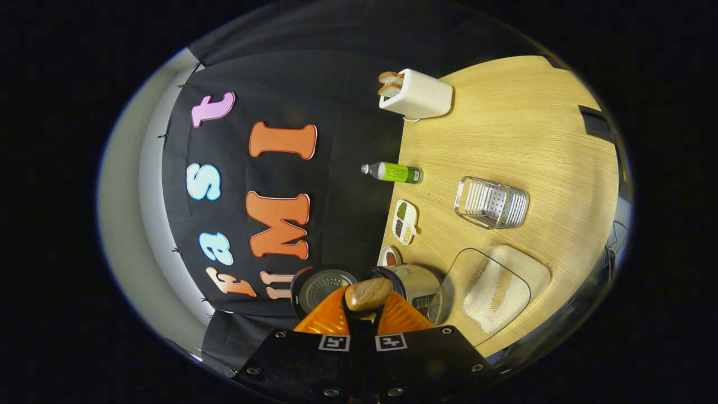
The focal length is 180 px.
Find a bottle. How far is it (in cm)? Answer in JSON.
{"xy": [392, 171], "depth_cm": 55.2}
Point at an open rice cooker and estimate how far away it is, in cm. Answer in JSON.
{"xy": [412, 283], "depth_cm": 35.9}
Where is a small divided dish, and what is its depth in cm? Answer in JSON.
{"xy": [404, 222], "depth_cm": 66.9}
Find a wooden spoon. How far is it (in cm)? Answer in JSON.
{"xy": [368, 293], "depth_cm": 11.2}
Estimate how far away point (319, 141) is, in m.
0.73
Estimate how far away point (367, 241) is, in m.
0.94
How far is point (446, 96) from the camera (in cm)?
36.0
